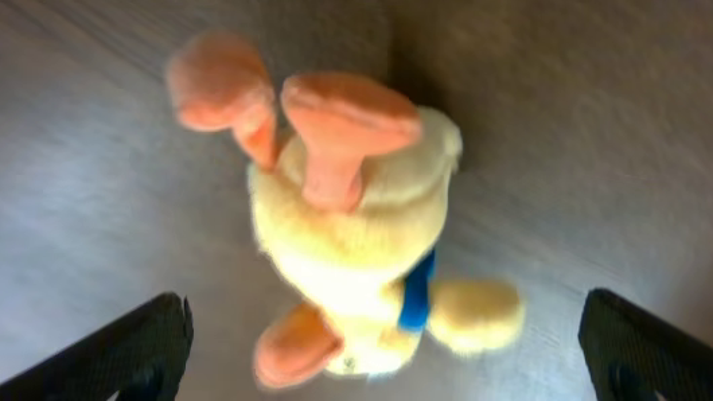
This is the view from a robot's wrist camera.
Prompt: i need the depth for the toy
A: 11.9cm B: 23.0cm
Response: A: 11.9cm

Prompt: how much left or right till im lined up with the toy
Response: Left 1.0cm

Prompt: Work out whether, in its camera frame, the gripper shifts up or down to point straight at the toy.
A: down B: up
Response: B: up

